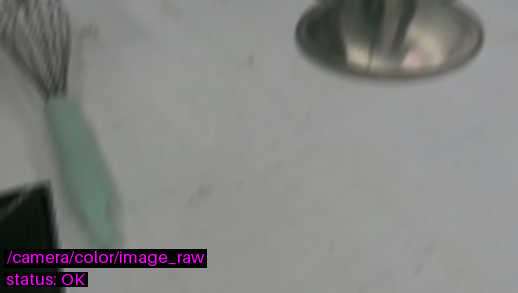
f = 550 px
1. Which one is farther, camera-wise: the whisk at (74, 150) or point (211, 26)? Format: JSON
{"result": "point (211, 26)"}
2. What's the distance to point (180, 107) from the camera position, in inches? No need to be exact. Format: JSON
{"result_in": 15}
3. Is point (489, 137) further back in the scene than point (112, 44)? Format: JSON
{"result": false}
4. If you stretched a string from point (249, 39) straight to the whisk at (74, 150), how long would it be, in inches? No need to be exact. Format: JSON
{"result_in": 7}
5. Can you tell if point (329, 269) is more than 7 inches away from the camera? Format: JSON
{"result": true}
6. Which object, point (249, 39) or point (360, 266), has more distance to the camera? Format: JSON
{"result": "point (249, 39)"}
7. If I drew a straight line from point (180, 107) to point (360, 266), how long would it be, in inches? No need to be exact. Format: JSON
{"result_in": 7}
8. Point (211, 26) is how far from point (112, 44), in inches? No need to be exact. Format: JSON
{"result_in": 3}
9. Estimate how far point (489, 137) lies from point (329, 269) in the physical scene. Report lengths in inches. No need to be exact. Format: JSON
{"result_in": 6}
